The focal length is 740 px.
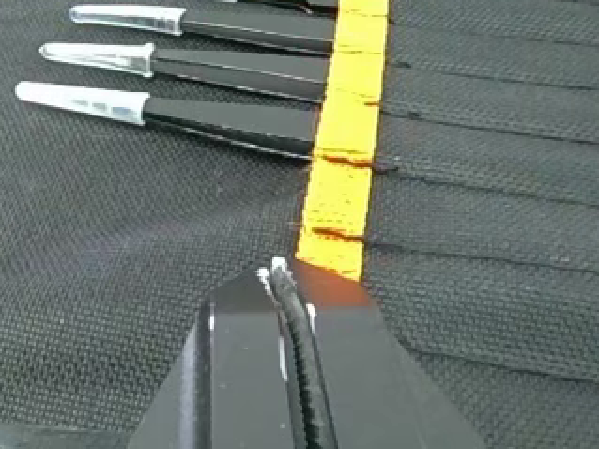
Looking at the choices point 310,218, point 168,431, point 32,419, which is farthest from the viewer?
point 310,218

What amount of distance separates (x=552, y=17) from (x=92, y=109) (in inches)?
3.63

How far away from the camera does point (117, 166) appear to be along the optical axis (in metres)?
0.128

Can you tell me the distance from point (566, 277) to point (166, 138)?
2.75 inches

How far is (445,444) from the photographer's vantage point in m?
0.068

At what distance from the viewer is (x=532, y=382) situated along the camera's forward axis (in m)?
0.104

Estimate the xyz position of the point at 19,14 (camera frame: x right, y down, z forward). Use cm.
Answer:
(-6.1, -4.6, 15.4)

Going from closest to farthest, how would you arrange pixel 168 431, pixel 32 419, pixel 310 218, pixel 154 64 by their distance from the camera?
pixel 168 431 → pixel 32 419 → pixel 310 218 → pixel 154 64

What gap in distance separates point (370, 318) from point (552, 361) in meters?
0.033

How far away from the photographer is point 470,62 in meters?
0.144

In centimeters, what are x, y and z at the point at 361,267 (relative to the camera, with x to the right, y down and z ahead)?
(0.9, 0.6, 11.2)

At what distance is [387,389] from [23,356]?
0.056 m

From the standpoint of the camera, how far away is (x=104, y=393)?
0.099 metres

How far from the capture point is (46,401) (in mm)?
97

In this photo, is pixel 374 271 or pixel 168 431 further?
pixel 374 271

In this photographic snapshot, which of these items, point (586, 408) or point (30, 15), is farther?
point (30, 15)

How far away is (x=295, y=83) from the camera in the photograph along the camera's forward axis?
139 mm

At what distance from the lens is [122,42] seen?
0.490 feet

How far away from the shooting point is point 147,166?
0.129 meters

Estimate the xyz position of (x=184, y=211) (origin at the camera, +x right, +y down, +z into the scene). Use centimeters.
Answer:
(-1.9, -0.2, 12.1)

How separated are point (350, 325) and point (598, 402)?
4.1 centimetres

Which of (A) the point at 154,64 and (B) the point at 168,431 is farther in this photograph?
(A) the point at 154,64

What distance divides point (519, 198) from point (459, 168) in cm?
1.1
